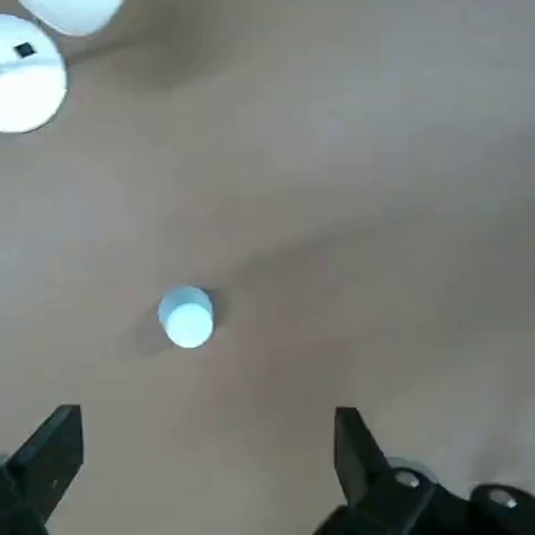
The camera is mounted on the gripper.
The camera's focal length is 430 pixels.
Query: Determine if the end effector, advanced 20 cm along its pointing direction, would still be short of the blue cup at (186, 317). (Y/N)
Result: Y
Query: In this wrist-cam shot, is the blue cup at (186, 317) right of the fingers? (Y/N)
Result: N
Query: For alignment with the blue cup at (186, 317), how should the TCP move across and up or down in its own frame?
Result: 5.6 cm left, 5.1 cm down
